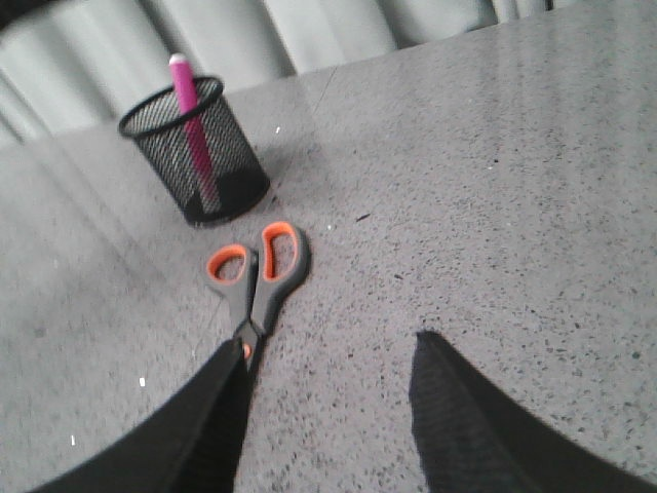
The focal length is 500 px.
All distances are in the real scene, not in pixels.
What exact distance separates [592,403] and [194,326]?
0.773ft

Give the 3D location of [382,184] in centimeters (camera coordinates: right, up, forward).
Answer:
(3.9, 4.0, 38.8)

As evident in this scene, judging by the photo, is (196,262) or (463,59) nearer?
(196,262)

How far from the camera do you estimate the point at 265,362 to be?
0.29m

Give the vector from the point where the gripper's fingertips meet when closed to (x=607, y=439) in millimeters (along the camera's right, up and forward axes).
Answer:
(108, -48, 83)

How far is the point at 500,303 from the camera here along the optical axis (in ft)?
0.87

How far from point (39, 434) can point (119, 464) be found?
294 millimetres

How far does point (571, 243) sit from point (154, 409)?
0.25 m

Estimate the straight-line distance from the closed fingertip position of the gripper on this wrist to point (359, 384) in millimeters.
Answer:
147

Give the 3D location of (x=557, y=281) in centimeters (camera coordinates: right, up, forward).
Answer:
(11.8, -2.4, 26.4)

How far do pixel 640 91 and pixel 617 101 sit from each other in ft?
0.06

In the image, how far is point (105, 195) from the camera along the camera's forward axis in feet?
1.81

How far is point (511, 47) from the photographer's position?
1.608 feet

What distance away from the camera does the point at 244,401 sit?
10.3 cm

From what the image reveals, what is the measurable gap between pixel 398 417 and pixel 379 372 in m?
0.03

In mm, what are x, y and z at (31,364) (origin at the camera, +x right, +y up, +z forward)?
(-214, -91, 361)

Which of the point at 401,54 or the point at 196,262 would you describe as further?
the point at 401,54

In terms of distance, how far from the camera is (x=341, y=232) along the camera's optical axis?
0.36m

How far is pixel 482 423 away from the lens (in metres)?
0.07

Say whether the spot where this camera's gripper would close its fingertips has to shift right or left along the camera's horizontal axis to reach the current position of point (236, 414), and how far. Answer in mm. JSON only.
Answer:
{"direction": "left", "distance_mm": 19}

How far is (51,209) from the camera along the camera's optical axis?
571 millimetres

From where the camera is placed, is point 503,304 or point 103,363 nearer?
point 503,304

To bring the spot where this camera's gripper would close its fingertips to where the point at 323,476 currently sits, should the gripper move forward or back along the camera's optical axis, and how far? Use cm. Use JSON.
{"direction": "forward", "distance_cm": 11.0}

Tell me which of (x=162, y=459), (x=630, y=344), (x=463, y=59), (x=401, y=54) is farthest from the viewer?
(x=401, y=54)

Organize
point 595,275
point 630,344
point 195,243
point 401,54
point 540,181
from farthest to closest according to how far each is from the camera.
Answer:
point 401,54 > point 195,243 > point 540,181 > point 595,275 > point 630,344

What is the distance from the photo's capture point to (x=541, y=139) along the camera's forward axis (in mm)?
362
